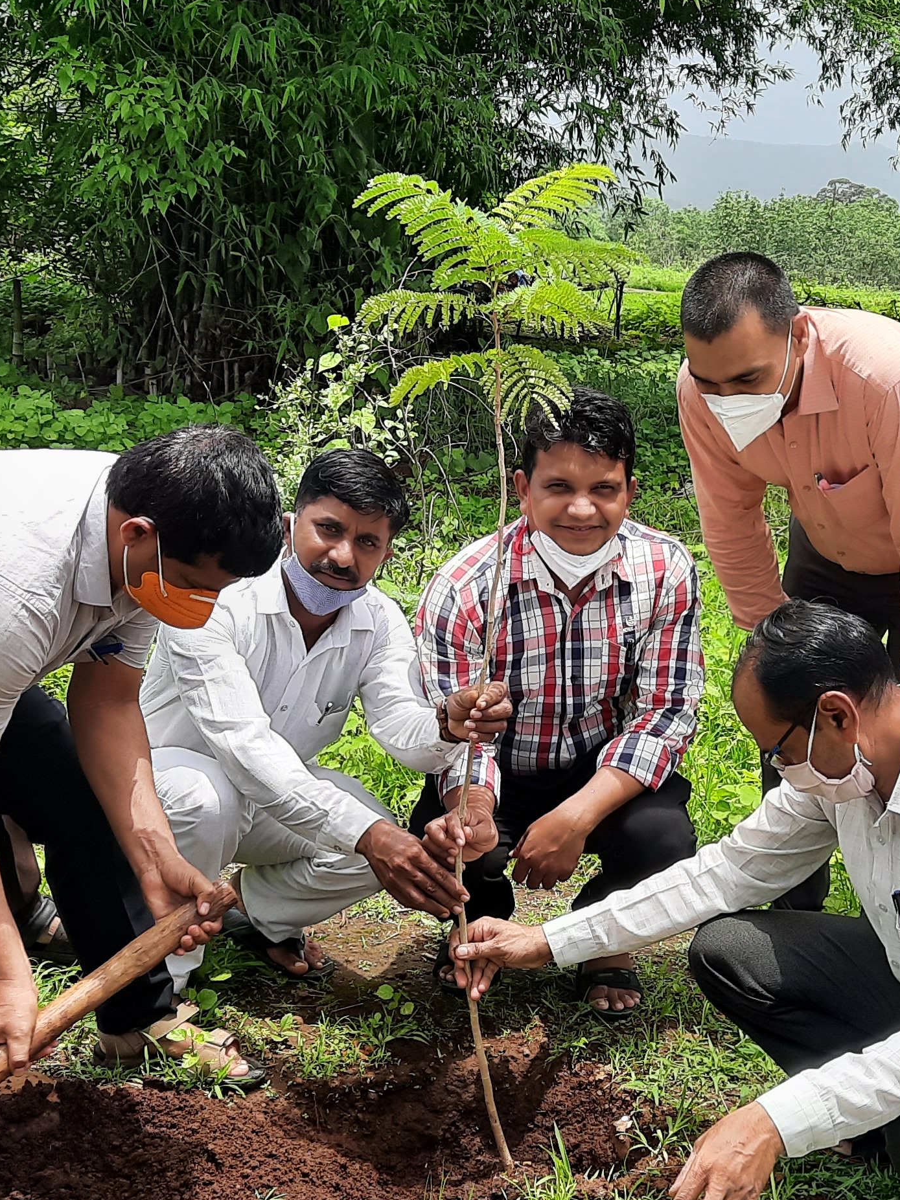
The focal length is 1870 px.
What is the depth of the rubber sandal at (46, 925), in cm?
322.5
